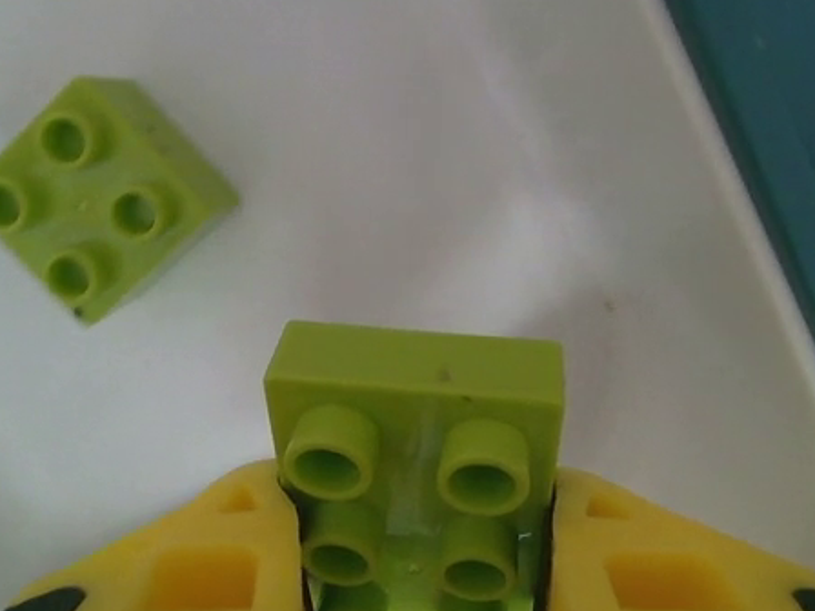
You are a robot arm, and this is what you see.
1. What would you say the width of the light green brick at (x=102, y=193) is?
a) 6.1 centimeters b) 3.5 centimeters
b) 3.5 centimeters
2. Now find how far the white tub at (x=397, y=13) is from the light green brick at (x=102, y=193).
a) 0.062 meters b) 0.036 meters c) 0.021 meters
a) 0.062 meters
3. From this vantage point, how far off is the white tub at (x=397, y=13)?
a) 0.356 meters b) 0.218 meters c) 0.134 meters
c) 0.134 meters
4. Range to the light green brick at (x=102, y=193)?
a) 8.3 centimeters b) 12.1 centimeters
b) 12.1 centimeters
